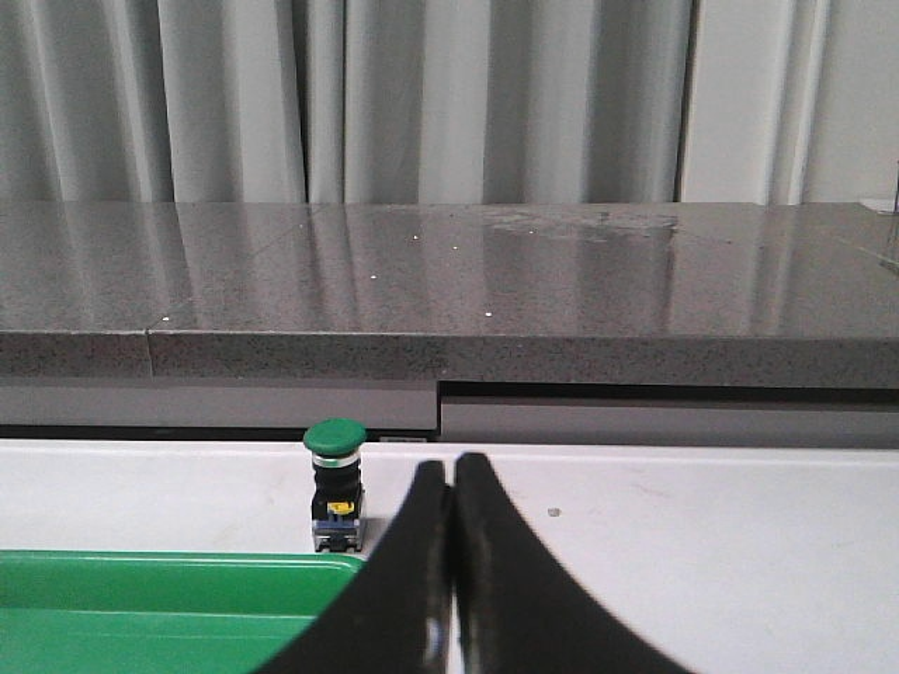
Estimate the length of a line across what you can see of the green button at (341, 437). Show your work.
Real size ≈ 3.8 cm
Endpoints: (304, 437), (365, 437)
Size in pixels = 365 − 304 = 61 px
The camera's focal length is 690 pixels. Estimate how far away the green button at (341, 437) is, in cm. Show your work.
Distance = focal length × real size / size in pixels = 690 × 3.8 / 61 = 43.0 cm
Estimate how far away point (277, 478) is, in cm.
52.3
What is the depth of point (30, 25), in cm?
106.7
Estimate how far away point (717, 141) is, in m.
1.068
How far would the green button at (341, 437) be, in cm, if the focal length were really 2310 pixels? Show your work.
Distance = focal length × real size / size in pixels = 2310 × 3.8 / 61 = 143.9 cm
